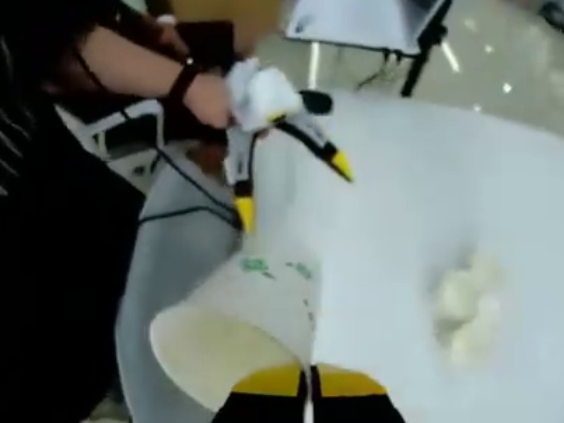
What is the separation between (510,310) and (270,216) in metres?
0.505

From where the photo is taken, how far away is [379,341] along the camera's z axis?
0.430 metres

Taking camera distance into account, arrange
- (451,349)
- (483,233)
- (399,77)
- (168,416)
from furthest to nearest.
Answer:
(399,77)
(483,233)
(451,349)
(168,416)

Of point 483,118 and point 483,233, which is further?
point 483,118

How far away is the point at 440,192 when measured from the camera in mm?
531

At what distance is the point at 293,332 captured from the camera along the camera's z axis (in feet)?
0.336

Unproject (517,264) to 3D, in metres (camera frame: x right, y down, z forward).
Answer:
(0.485, 0.101, 0.467)

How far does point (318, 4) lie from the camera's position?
57.0 cm

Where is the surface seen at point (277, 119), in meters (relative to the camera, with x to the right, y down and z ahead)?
(-0.006, -0.102, 0.319)

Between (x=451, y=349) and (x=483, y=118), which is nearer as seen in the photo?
(x=451, y=349)

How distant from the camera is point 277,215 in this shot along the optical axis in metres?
0.519

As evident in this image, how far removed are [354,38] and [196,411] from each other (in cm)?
70.9

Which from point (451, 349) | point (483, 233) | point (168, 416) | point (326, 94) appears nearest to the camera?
point (168, 416)

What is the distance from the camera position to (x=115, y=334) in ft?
0.997

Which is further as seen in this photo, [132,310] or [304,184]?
[304,184]

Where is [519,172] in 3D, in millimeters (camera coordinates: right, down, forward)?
(577, -108, 553)

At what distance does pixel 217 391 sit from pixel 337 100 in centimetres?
63.0

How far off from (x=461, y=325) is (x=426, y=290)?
10.5 centimetres

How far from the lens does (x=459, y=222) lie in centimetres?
50.6

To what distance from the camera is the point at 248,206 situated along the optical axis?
36.5 cm

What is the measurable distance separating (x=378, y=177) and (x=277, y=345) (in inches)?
19.73

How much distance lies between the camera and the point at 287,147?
57.5cm

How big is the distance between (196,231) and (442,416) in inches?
20.55
